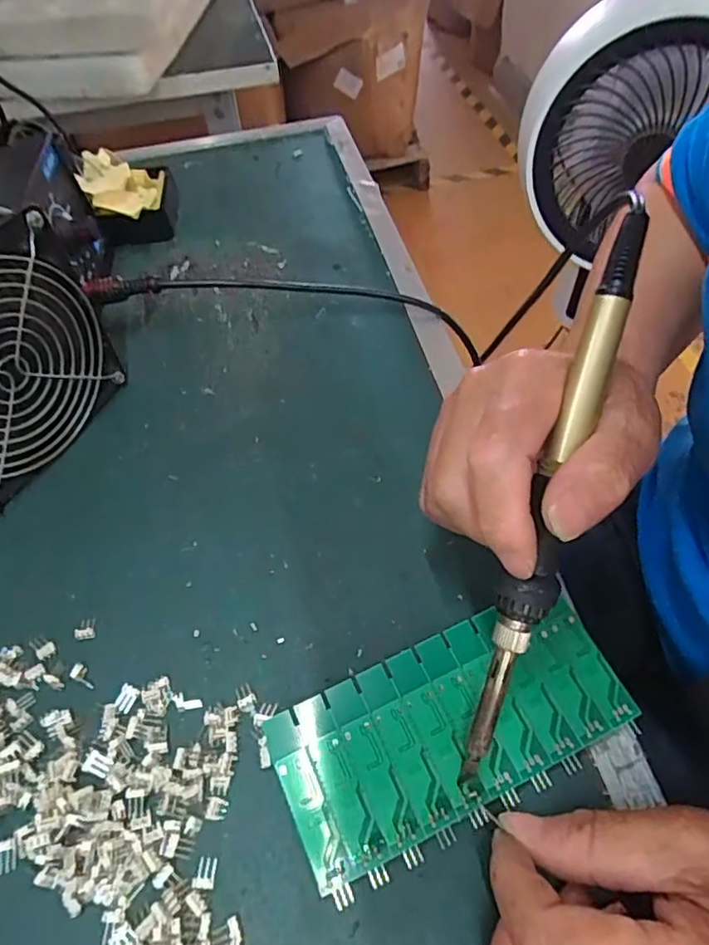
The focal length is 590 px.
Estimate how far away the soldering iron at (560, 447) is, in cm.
20.9
